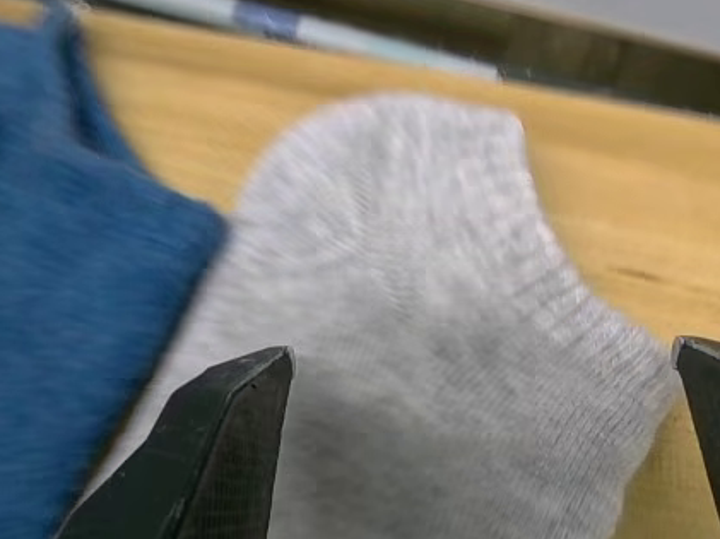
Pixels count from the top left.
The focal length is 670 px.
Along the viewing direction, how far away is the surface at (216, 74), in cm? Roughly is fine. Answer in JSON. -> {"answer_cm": 14}
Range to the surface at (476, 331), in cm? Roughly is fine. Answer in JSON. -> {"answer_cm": 11}
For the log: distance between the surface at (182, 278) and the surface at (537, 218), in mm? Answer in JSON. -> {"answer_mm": 63}
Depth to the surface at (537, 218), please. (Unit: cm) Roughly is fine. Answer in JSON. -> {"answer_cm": 12}
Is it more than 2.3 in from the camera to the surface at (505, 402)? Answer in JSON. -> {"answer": true}
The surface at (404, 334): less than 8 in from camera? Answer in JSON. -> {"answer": true}
